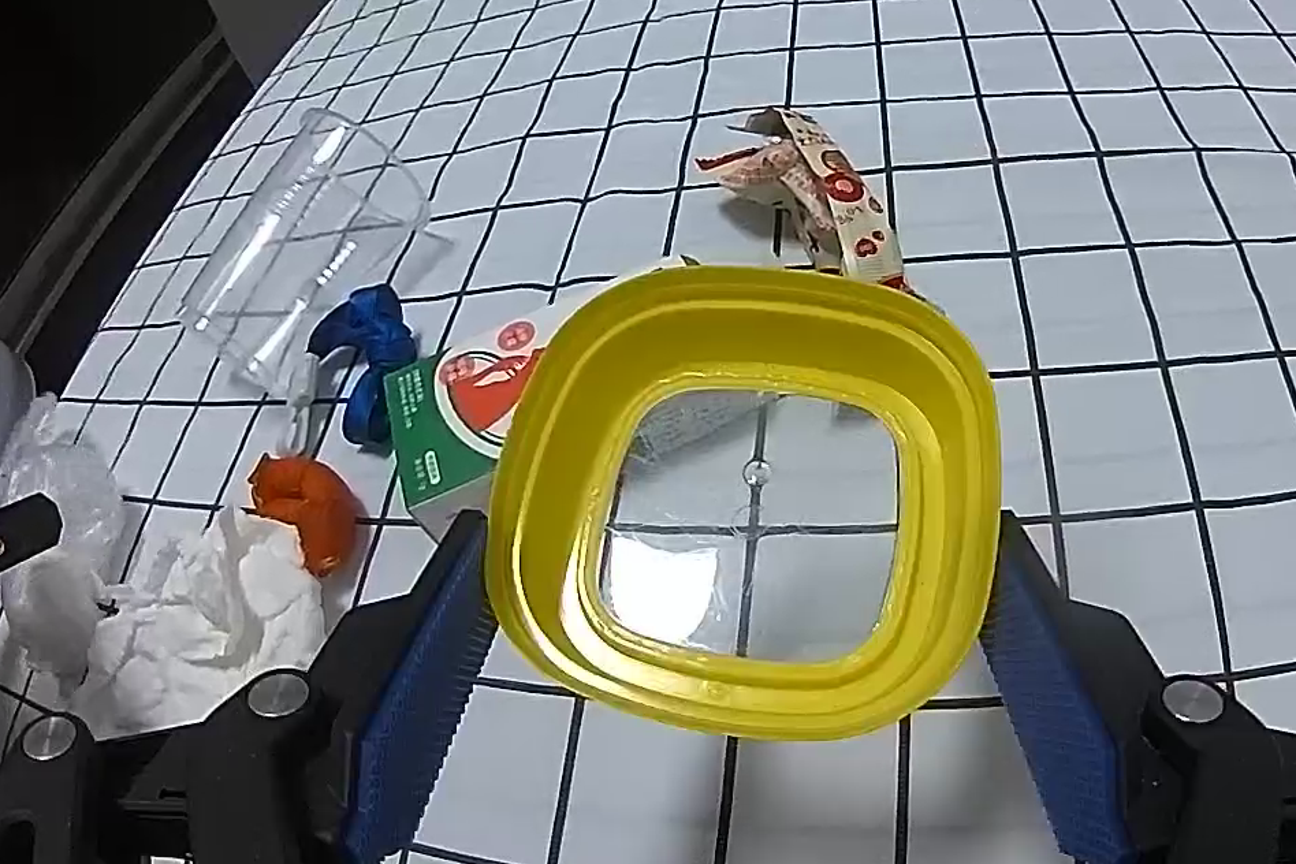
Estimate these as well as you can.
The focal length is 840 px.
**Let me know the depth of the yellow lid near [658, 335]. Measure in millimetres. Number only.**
135

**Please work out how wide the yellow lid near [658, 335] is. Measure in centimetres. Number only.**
7

